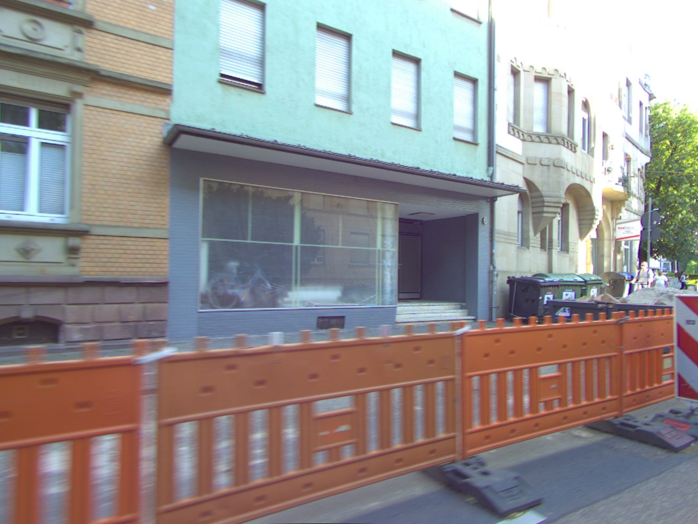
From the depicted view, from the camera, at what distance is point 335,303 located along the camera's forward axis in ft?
33.1

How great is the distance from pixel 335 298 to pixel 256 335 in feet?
7.41

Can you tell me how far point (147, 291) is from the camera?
7709mm

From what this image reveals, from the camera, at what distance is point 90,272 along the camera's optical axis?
7254 mm

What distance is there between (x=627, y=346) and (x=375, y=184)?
7.06 metres

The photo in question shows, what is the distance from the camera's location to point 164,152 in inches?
315

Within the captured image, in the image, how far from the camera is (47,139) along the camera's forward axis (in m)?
7.11

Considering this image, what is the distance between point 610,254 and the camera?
23.2 metres

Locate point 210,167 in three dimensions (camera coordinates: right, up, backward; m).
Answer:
(-2.77, 1.81, -8.42)

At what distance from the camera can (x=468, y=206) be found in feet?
41.3

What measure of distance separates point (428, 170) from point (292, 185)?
10.8ft

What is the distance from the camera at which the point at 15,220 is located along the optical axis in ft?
21.7

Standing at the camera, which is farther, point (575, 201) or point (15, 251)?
point (575, 201)

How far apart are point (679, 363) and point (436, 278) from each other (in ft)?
30.8

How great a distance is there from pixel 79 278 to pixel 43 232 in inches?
35.2

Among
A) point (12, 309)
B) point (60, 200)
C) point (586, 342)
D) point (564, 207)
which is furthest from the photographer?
point (564, 207)

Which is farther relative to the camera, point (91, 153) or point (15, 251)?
point (91, 153)

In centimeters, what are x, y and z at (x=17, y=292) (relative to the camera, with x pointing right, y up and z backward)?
(-535, -48, -664)

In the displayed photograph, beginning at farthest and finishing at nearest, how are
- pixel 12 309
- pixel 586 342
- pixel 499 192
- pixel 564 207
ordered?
pixel 564 207, pixel 499 192, pixel 12 309, pixel 586 342

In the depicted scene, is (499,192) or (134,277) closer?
(134,277)

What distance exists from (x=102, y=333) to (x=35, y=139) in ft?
11.1

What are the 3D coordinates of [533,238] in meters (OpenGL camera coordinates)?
(6.47, 0.80, -15.54)

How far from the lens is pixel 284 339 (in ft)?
28.9
